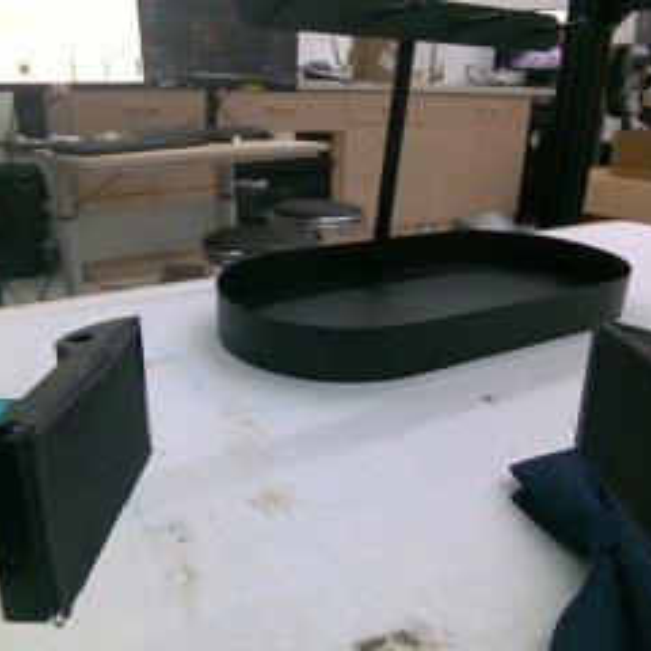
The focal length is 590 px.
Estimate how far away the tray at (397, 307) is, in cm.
36.5
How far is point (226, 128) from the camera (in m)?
1.898
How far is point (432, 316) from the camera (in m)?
0.390
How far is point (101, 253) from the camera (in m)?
1.867
